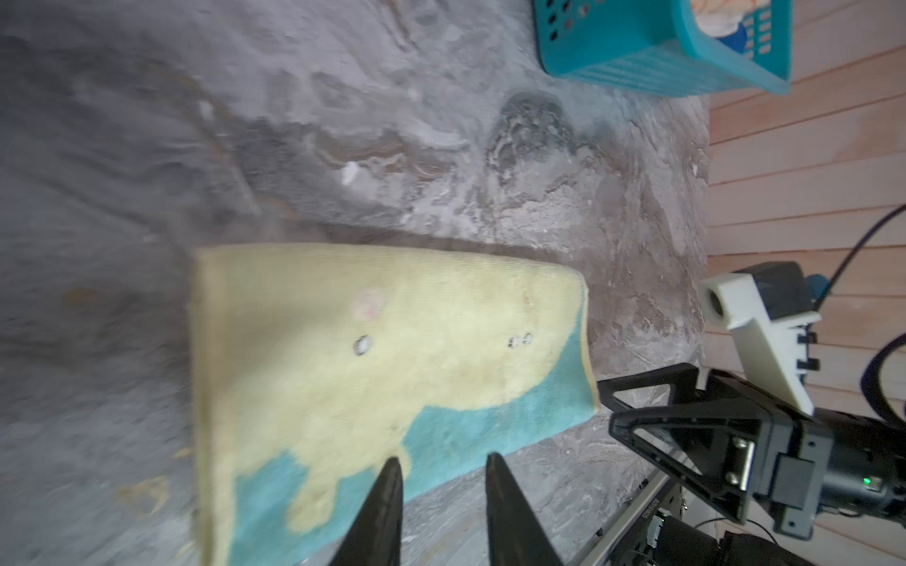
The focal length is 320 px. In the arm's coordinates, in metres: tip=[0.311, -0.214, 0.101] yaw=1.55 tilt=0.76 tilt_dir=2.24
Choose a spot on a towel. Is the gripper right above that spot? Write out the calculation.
Towel: at (366, 354)
Going straight down, the gripper lands at: (353, 404)
Offset right in the picture ≈ 0.007 m
Offset up in the picture ≈ 0.021 m
Picture right, in the arm's axes = (cos(yaw), sin(yaw)) = (cos(1.55), sin(1.55)) = (0.021, 1.000)
Picture up, in the arm's axes = (-sin(yaw), cos(yaw)) = (-1.000, 0.021)
Move = offset right * picture right + offset up * picture up = 0.007 * (0.021, 1.000) + 0.021 * (-1.000, 0.021) = (-0.021, 0.007) m
New position = tip + move = (0.311, -0.214) + (-0.021, 0.007) = (0.290, -0.207) m
Distance to move = sqrt((-0.021)^2 + 0.007^2) = 0.022 m
Lined up (within 0.02 m)? 0.022 >= 0.02, so no
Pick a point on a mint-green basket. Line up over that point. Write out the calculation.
Mint-green basket: at (630, 44)
Going straight down, the gripper lands at: (353, 404)
Offset right in the picture ≈ 0.159 m
Offset up in the picture ≈ 0.194 m
Picture right, in the arm's axes = (cos(yaw), sin(yaw)) = (cos(1.55), sin(1.55)) = (0.021, 1.000)
Picture up, in the arm's axes = (-sin(yaw), cos(yaw)) = (-1.000, 0.021)
Move = offset right * picture right + offset up * picture up = 0.159 * (0.021, 1.000) + 0.194 * (-1.000, 0.021) = (-0.191, 0.163) m
New position = tip + move = (0.311, -0.214) + (-0.191, 0.163) = (0.120, -0.051) m
Distance to move = sqrt((-0.191)^2 + 0.163^2) = 0.251 m
Lined up before the move (within 0.02 m)? 0.251 >= 0.02, so no
